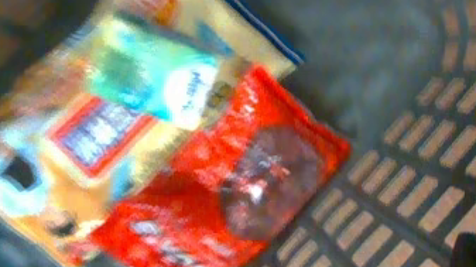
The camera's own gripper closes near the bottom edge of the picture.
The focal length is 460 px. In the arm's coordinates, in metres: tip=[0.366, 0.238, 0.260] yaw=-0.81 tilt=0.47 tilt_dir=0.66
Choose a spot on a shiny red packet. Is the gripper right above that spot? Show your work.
Shiny red packet: pixel (199, 223)
Going straight down, the gripper lands at: (210, 155)
Gap right in the image ≈ -0.006 m
Gap up in the image ≈ -0.043 m
Image right, in the arm's axes = (cos(yaw), sin(yaw)) = (cos(-0.81), sin(-0.81)) = (0.689, -0.724)
Image up, in the arm's axes = (-sin(yaw), cos(yaw)) = (0.724, 0.689)
Move = gap right × image right + gap up × image up = -0.006 × (0.689, -0.724) + (-0.043) × (0.724, 0.689) = (-0.035, -0.025) m
New position = tip + move = (0.366, 0.238) + (-0.035, -0.025) = (0.331, 0.213) m
Length of the move = √((-0.035)² + (-0.025)²) = 0.043 m
Lined up (within 0.02 m)? 0.043 ≥ 0.02, so no
